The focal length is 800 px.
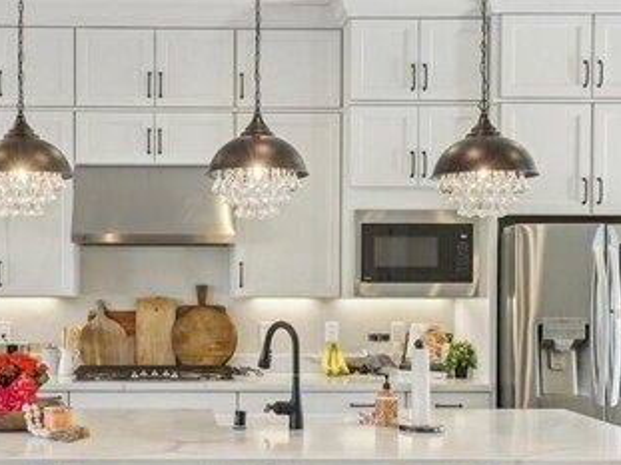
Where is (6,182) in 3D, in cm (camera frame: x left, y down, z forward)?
(99, -17, 252)

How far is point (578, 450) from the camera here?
2.56 meters

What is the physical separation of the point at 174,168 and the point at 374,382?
1612mm

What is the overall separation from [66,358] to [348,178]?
1.84 metres

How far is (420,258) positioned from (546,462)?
2174 millimetres

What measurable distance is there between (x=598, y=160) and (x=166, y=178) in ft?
7.55

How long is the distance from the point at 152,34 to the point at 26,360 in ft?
7.98

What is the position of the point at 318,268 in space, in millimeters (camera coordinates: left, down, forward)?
(-36, 204, 4576)

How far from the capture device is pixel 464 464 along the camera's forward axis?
2.38 m

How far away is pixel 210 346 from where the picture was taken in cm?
470

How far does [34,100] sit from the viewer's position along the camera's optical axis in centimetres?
435

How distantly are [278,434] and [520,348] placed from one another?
1.96m

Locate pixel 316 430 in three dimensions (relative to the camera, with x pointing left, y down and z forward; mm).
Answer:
(-18, 684, 2785)

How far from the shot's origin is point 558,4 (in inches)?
180

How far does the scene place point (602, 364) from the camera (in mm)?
4228

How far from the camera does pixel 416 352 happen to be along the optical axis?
112 inches

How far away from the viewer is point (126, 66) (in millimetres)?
4462

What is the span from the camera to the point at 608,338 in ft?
13.9
